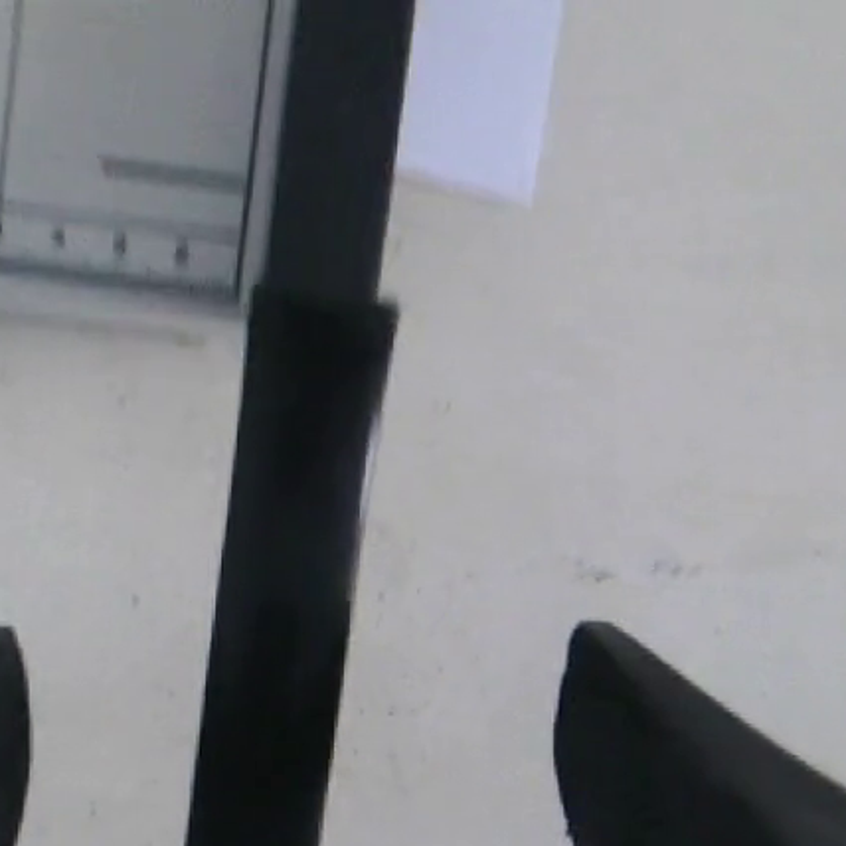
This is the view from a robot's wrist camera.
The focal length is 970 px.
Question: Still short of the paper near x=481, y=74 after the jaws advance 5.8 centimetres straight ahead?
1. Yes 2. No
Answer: 1. Yes

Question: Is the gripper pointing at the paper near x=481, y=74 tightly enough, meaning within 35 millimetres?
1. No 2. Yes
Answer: 1. No

